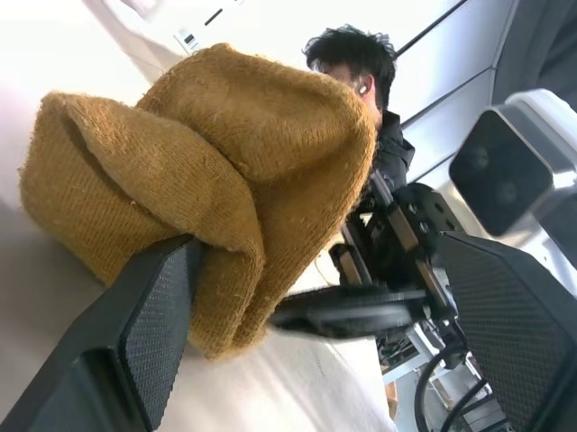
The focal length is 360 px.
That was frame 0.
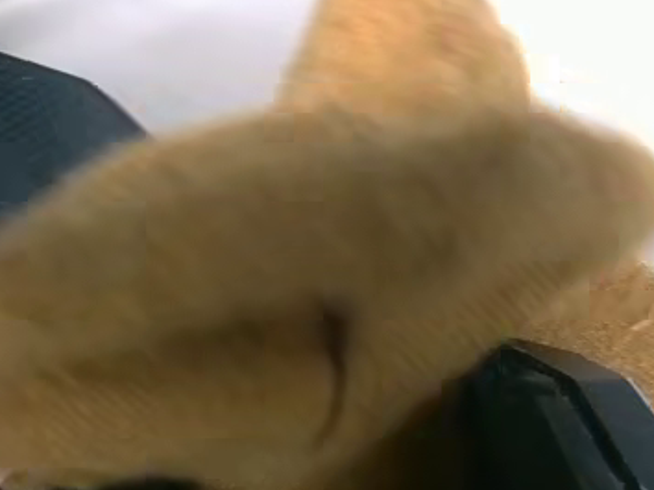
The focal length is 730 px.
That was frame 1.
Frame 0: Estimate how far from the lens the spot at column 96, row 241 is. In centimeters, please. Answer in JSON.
{"answer_cm": 9.5}
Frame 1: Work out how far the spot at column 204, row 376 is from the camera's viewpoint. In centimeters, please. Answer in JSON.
{"answer_cm": 6.0}
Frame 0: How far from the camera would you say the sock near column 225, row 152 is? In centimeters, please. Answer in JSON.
{"answer_cm": 9.7}
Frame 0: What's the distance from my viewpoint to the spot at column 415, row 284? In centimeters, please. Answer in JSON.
{"answer_cm": 14.7}
